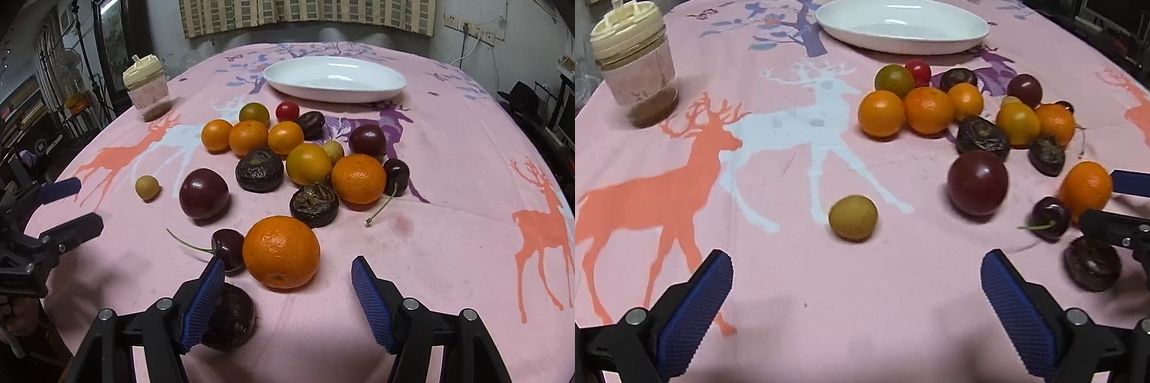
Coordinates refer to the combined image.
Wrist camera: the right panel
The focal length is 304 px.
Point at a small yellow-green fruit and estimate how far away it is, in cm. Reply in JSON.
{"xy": [852, 217], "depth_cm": 16.7}
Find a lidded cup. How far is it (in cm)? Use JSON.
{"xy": [634, 64], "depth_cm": 21.4}
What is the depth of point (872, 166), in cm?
22.1
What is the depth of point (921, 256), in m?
0.168
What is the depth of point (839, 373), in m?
0.120
